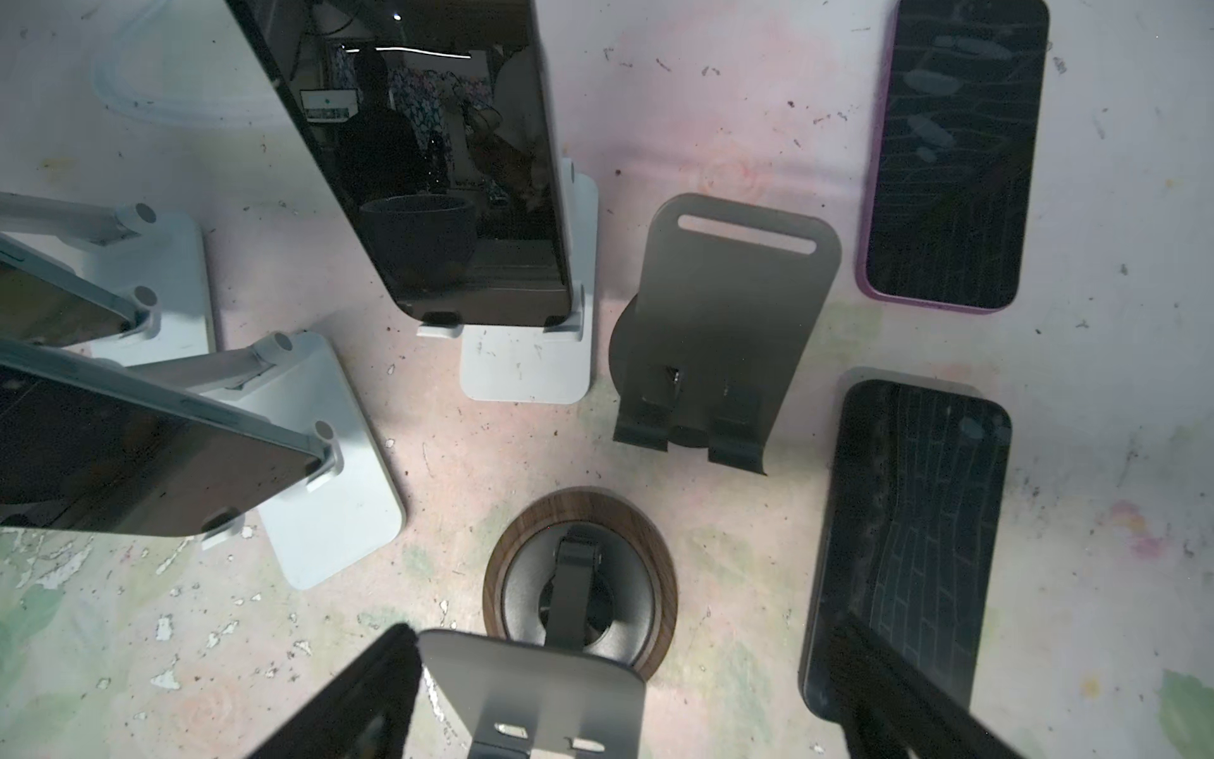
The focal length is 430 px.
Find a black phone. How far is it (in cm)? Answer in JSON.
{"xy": [942, 251], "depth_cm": 20.4}
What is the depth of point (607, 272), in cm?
22.0
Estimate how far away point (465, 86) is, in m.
0.112
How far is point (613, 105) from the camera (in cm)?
22.6
